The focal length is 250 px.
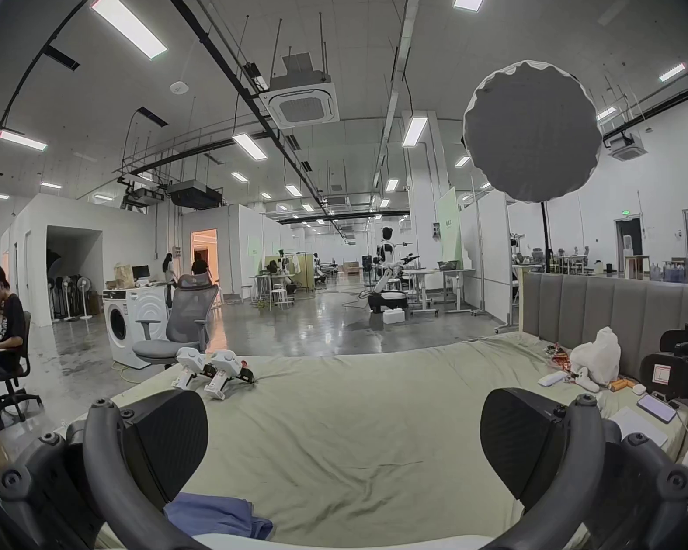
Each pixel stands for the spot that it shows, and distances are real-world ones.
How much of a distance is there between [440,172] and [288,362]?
20.640 ft

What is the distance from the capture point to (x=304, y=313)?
192.21 inches

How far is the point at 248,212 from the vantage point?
7071 mm

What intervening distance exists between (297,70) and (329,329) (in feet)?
16.932

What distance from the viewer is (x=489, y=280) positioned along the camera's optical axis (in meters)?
3.159

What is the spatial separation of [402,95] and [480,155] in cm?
534.8

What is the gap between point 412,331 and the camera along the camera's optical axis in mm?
3138

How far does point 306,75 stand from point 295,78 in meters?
0.161

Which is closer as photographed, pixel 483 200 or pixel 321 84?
pixel 321 84

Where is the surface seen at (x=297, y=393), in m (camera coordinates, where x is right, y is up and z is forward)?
(-0.173, -0.448, 0.856)

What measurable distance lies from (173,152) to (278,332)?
6.503 metres

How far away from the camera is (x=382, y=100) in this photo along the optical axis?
5.161m

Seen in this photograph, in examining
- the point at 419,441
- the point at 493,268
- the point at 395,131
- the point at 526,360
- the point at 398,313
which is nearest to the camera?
the point at 419,441

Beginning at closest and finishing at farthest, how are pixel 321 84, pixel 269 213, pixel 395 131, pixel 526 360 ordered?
1. pixel 526 360
2. pixel 321 84
3. pixel 395 131
4. pixel 269 213

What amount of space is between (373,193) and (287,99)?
5.269 metres

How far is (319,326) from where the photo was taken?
384.1 centimetres

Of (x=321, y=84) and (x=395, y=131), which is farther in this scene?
(x=395, y=131)

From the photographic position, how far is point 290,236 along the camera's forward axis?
25.428 feet

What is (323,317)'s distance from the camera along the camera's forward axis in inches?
176.72

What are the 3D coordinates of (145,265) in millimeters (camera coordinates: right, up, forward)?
(-5660, 227, 5617)

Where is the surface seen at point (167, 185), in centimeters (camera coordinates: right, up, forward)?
(-515.6, 257.9, 572.1)

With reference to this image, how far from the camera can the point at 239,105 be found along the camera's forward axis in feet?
15.148

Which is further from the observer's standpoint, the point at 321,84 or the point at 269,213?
the point at 269,213
